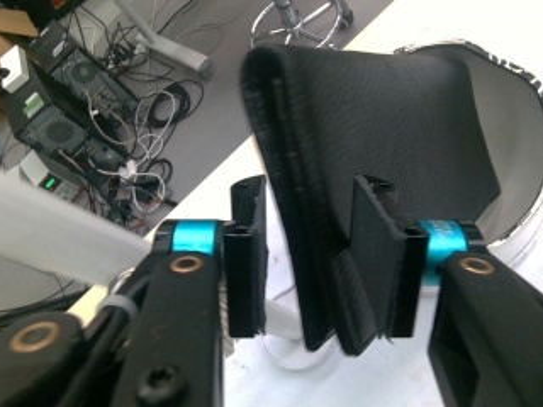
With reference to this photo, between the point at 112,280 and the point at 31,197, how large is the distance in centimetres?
3.8

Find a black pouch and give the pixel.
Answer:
(377, 144)

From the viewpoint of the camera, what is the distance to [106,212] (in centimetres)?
133.9

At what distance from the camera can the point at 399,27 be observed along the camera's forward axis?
0.36m

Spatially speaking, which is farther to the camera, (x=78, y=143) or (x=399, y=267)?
(x=78, y=143)

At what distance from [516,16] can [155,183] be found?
1187mm

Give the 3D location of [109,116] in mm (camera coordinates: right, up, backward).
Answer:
(-626, 338, -1432)

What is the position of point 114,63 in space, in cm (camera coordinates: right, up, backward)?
(-72.2, 64.5, -170.2)

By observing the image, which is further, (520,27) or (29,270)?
(29,270)

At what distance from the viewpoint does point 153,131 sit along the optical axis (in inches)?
56.74

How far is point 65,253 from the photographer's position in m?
0.10

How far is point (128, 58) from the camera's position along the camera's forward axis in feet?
5.59

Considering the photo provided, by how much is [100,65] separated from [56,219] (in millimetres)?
1492

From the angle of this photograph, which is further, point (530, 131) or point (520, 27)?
point (520, 27)

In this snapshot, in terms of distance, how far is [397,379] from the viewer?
9.58 inches

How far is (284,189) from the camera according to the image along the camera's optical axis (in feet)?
0.37

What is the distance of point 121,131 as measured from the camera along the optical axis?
1.46 m

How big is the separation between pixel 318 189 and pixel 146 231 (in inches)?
48.60
